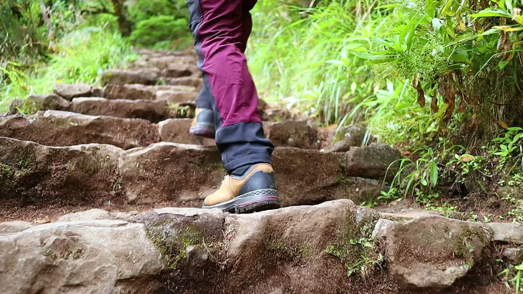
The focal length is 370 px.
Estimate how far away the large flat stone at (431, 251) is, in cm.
108.8
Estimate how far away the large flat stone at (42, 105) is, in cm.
220.7
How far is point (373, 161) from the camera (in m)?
1.845
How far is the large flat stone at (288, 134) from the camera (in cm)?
234.2
